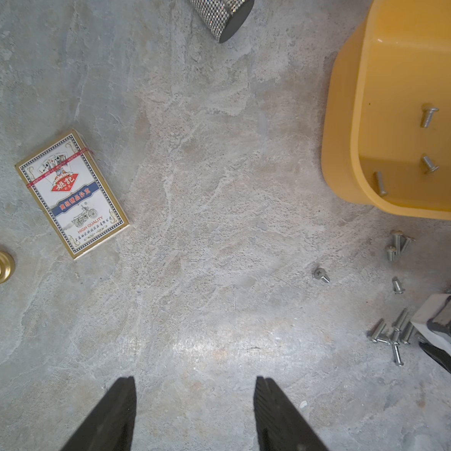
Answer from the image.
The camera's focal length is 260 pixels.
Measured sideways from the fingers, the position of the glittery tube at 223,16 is 1.8 cm right.
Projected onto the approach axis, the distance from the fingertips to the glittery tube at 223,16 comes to 18.2 cm.
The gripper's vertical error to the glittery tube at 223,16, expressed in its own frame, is 14.1 cm up.
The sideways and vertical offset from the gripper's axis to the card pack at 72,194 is 10.6 cm left and 2.1 cm up.
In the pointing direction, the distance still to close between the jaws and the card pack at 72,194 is 14.5 cm.
